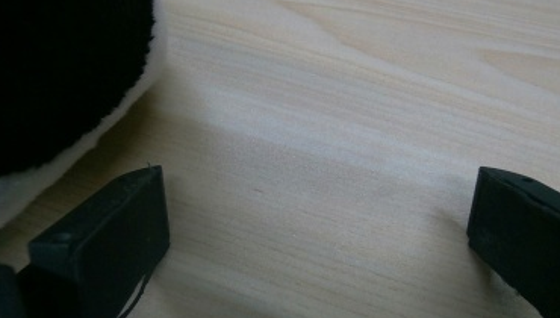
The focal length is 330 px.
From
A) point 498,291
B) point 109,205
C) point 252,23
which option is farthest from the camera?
point 252,23

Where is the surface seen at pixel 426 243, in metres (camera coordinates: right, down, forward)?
(0.043, 0.025, 0.097)

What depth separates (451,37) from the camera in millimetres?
134

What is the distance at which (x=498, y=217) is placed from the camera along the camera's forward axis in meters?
0.073

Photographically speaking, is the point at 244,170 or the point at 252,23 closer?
the point at 244,170

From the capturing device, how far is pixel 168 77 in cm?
12.8

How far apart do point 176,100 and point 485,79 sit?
0.118 metres

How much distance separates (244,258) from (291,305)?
0.019 meters

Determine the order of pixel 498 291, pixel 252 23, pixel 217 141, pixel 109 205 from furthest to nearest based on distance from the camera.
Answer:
pixel 252 23 > pixel 217 141 > pixel 498 291 > pixel 109 205

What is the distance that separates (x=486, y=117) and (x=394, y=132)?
1.37 inches

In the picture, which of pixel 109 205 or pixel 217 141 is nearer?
pixel 109 205

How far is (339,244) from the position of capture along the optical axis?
9.7 cm

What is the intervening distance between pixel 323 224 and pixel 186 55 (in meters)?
0.087

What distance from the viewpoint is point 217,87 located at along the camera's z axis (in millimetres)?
125

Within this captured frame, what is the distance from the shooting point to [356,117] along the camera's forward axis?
0.385ft

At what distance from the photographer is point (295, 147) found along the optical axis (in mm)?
113

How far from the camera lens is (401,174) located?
0.350 feet

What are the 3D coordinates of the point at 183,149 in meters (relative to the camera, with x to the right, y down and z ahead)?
(-0.033, -0.003, 0.114)

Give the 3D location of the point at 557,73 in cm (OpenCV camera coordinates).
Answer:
(10.8, -3.3, 12.4)

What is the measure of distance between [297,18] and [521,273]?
120mm

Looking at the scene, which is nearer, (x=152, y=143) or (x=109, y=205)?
(x=109, y=205)

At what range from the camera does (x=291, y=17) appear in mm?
142

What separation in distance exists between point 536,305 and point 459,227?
3.5 centimetres
